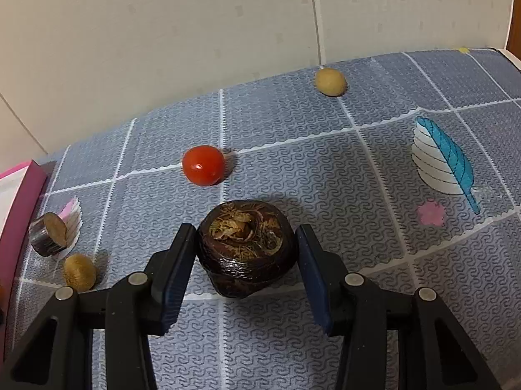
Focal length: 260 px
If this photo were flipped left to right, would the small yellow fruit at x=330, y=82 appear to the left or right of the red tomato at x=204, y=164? Left.
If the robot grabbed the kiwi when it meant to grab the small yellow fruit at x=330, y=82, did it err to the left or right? Left.
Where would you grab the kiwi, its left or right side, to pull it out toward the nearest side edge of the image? Left.
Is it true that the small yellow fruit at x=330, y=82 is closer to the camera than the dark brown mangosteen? No.
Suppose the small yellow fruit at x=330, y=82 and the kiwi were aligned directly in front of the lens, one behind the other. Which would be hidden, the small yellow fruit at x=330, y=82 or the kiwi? The small yellow fruit.
